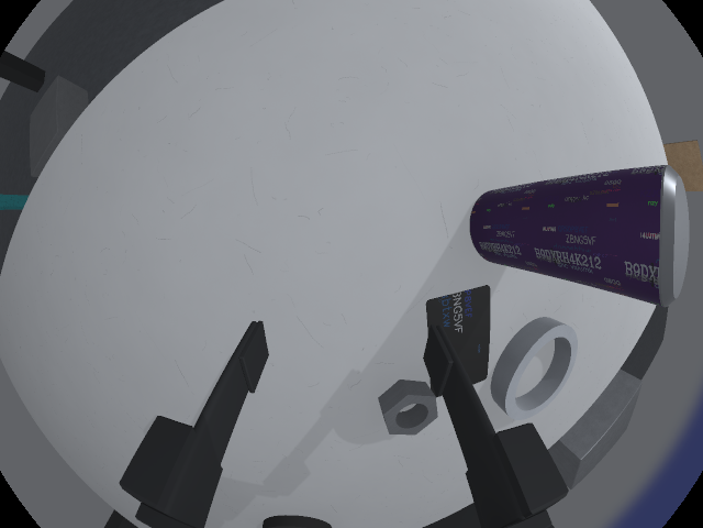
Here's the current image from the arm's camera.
### How far does the card at (465,327) lie from the point of view of this shot (centimeters)?
17.1

### How far back from the lens is the can at (592,230) (centimeters)?
6.4

### How far does the surface at (122,216) lie from the point of view of this shot (centimeters)?
13.2

